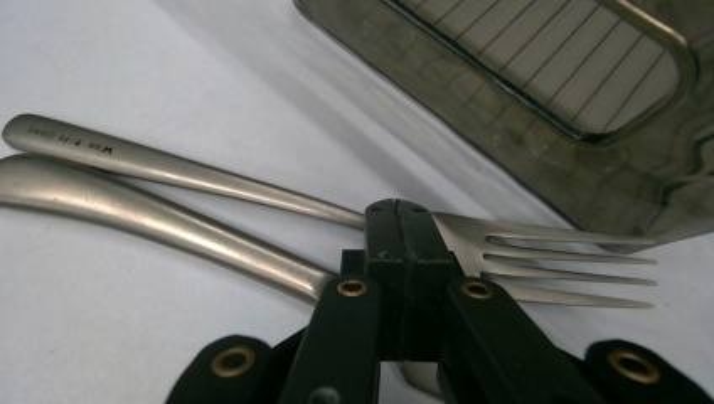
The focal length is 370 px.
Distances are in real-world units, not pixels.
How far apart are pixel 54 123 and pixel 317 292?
102 mm

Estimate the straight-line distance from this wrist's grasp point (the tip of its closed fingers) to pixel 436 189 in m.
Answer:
0.022

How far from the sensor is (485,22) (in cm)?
14.2

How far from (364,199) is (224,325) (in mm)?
55

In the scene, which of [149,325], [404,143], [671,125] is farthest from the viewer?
[404,143]

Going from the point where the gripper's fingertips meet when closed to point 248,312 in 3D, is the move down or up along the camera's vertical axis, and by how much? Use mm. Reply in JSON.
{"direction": "down", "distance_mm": 22}

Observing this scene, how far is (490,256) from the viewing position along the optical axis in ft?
0.357

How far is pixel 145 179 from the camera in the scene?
0.113 metres

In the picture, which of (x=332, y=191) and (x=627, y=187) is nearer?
(x=627, y=187)

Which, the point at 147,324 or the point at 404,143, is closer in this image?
the point at 147,324

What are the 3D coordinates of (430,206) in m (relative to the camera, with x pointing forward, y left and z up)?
(0.116, -0.024, -0.001)

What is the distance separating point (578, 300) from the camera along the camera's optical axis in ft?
0.341

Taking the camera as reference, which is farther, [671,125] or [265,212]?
[265,212]

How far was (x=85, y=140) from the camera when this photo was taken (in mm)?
115

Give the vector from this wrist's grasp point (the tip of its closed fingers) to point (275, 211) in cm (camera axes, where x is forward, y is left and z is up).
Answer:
(0.0, 3.4, 0.6)

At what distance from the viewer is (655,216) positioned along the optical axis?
3.53 inches

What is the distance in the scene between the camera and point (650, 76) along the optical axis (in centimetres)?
13.6

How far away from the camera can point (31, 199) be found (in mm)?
107

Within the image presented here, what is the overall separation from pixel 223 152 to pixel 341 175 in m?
0.039

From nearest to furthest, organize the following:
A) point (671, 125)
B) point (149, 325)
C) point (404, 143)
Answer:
point (671, 125), point (149, 325), point (404, 143)

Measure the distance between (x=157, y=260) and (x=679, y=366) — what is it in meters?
0.149

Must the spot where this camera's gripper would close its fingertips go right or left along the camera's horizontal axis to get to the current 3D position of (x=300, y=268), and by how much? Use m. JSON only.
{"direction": "left", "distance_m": 0.025}

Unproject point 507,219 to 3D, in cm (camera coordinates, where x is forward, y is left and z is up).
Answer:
(11.6, -4.8, -0.5)

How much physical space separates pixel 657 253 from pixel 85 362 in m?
0.167

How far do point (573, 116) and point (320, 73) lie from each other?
0.091 metres

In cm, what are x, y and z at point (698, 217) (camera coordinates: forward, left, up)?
(8.3, -7.8, -0.3)

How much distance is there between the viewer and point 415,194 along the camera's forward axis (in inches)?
4.61
